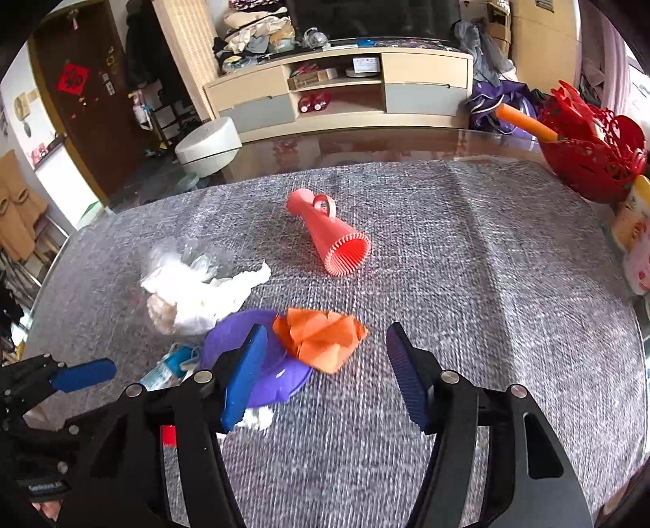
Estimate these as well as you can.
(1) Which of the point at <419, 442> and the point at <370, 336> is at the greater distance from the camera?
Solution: The point at <370, 336>.
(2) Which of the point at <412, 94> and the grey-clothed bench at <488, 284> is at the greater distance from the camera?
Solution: The point at <412, 94>.
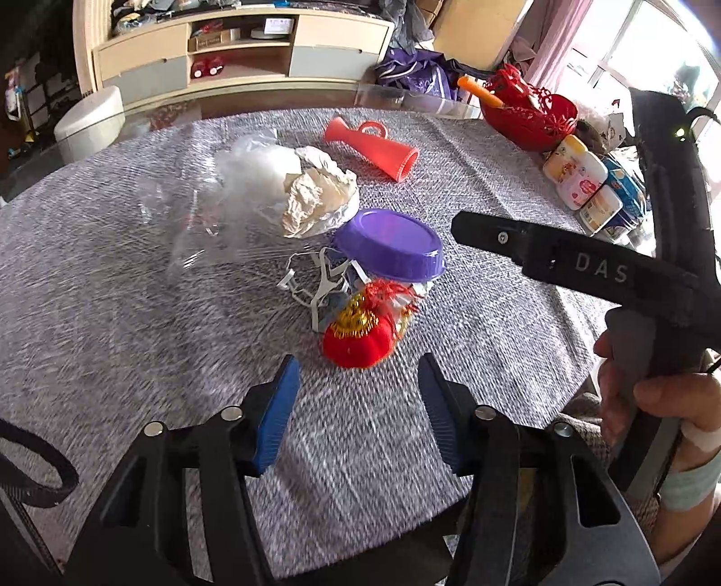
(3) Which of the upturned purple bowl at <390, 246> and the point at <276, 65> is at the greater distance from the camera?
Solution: The point at <276, 65>.
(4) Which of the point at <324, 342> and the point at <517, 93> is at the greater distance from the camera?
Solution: The point at <517, 93>.
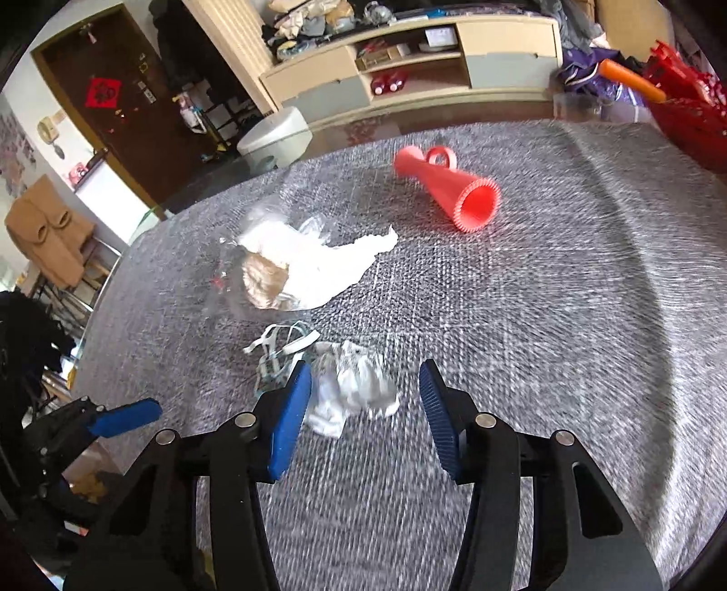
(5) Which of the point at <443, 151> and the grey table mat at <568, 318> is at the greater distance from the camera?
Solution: The point at <443, 151>.
